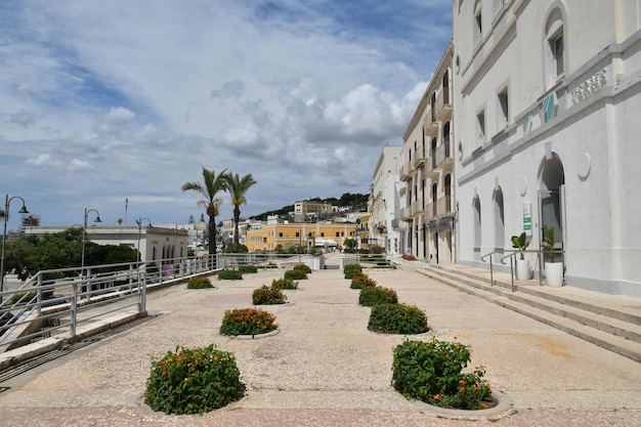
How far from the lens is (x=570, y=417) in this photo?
4.25 m

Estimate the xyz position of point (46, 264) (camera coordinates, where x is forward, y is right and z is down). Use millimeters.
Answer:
(41562, -25061, 4684)

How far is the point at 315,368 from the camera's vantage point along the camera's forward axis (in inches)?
241

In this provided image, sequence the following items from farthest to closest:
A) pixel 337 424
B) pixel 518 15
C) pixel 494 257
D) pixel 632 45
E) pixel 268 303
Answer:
pixel 494 257
pixel 518 15
pixel 268 303
pixel 632 45
pixel 337 424

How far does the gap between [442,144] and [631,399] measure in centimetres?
2612

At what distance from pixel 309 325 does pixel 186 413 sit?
518 cm

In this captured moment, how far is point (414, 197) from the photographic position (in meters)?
40.4

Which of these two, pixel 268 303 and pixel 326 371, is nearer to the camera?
pixel 326 371

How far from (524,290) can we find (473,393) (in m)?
8.63

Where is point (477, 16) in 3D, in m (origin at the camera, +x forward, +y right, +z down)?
(21.62, 7.48, -9.36)

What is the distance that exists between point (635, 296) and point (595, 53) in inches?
228

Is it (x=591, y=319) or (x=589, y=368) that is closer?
(x=589, y=368)

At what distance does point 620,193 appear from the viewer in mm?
10047

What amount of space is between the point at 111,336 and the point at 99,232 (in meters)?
51.7

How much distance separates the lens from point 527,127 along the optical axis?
49.1ft

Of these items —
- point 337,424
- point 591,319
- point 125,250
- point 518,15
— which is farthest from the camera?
point 125,250

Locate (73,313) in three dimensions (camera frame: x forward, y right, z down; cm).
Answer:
(777, -423, 172)

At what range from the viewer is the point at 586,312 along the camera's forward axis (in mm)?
8828

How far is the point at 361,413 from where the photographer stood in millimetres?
4438

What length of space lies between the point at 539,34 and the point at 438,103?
16028 mm

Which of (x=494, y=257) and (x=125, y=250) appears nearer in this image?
(x=494, y=257)

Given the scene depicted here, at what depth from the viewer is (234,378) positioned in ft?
16.0

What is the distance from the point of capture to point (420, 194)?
37.8m
